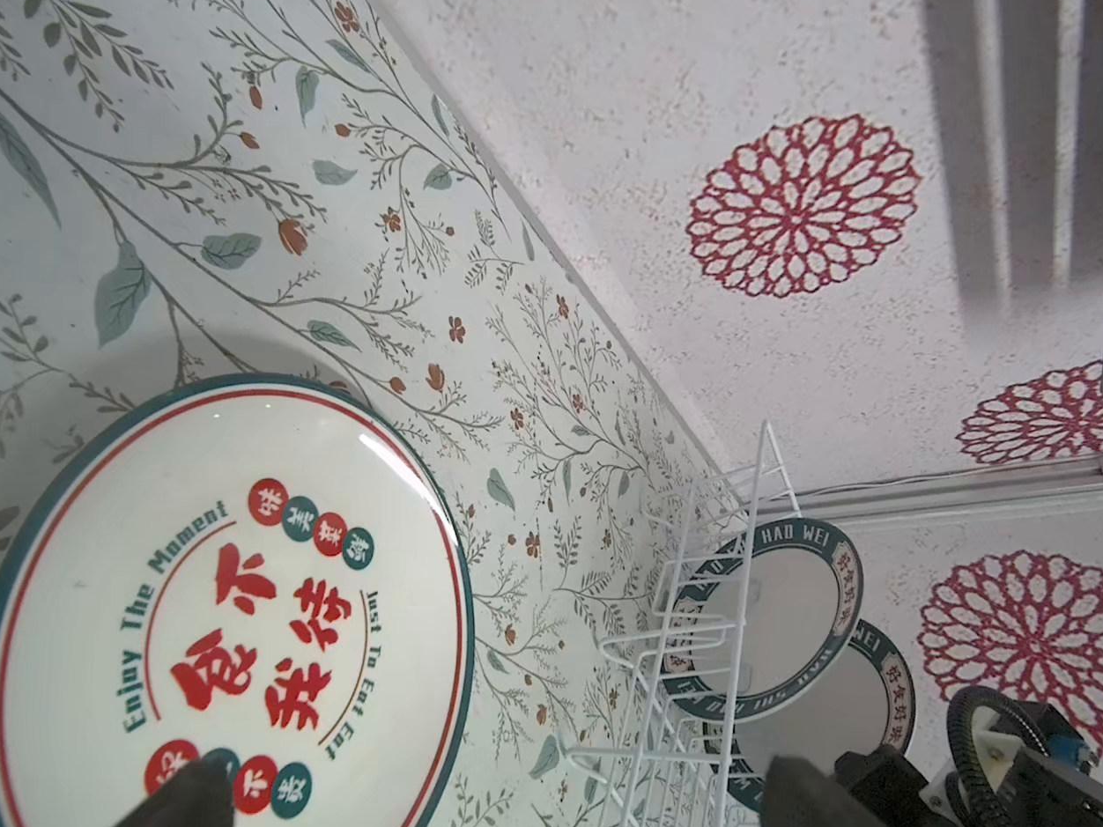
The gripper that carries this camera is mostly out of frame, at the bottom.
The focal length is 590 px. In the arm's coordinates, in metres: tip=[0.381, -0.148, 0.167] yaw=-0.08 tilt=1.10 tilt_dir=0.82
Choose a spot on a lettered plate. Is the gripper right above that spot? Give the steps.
Lettered plate: pixel (222, 660)
Spot straight below the gripper: (94, 725)
Offset right in the image ~ 0.039 m
Offset up in the image ~ 0.018 m
Image right, in the arm's axes = (cos(yaw), sin(yaw)) = (cos(-0.08), sin(-0.08)) = (0.997, -0.080)
Image up, in the arm's axes = (-sin(yaw), cos(yaw)) = (0.080, 0.997)
Move = offset right * image right + offset up * image up = 0.039 * (0.997, -0.080) + 0.018 * (0.080, 0.997) = (0.040, 0.015) m
Target = tip + move = (0.381, -0.148) + (0.040, 0.015) = (0.421, -0.133) m
Length of the move = sqrt(0.040**2 + 0.015**2) = 0.043 m
Lined up (within 0.02 m)? 0.043 >= 0.02, so no
